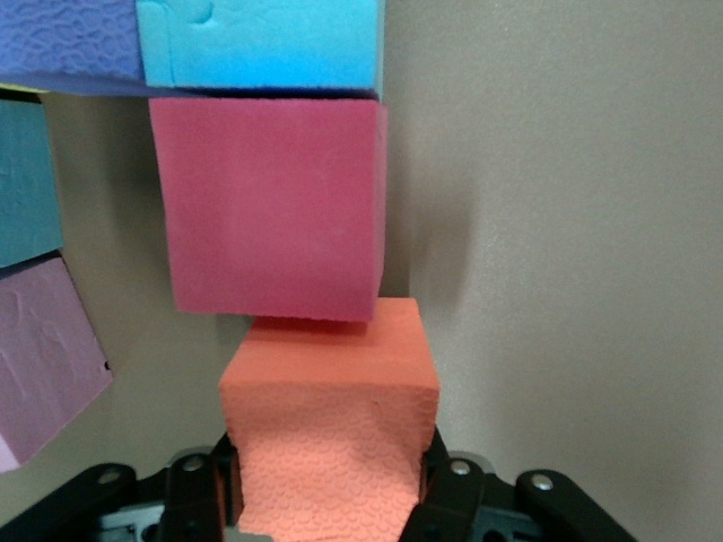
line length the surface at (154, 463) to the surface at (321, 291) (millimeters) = 169
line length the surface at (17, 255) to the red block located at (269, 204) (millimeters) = 117
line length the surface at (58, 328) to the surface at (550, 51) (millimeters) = 219
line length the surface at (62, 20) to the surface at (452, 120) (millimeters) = 119
